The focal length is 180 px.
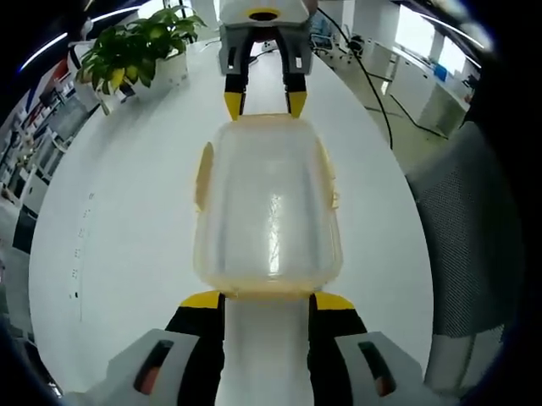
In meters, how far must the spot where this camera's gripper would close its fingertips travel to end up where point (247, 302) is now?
0.071

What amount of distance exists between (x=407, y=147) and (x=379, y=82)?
181.4 centimetres

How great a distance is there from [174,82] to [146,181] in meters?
0.362

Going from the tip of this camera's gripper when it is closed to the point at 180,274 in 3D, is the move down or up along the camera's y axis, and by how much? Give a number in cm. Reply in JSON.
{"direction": "down", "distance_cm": 2.8}

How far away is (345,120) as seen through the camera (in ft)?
0.979

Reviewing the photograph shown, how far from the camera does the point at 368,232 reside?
0.658ft

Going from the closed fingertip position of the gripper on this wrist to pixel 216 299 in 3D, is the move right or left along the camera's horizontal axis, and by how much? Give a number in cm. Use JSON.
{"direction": "left", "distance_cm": 2.8}

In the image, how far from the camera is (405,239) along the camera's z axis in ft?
0.629

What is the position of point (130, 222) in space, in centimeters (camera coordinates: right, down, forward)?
(-21.4, 2.2, 21.7)

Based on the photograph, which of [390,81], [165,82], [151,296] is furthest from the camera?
[390,81]

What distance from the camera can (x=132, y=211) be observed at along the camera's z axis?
226 millimetres

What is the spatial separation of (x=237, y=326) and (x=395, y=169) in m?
0.324

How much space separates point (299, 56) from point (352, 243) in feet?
0.722

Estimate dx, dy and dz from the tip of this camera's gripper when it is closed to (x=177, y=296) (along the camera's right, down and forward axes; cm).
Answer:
(-10.5, 5.3, 4.9)

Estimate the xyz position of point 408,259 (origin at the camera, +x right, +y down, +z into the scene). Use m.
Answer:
(0.188, 0.068, 0.180)

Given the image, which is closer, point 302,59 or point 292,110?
point 302,59

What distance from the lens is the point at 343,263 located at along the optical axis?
0.609 ft

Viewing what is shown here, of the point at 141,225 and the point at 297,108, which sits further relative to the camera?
the point at 141,225

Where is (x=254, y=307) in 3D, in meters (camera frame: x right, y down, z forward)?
(-0.015, 0.104, 0.169)

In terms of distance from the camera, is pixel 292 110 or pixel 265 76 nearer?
pixel 292 110

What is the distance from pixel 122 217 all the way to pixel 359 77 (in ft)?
11.322

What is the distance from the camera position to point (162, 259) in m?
0.193

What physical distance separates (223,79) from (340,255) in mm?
521

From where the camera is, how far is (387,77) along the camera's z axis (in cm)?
212.8

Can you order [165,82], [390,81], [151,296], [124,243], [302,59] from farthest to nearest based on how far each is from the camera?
[390,81] > [165,82] > [124,243] > [151,296] > [302,59]

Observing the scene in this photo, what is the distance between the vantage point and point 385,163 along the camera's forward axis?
0.249m

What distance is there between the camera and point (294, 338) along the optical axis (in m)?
0.151
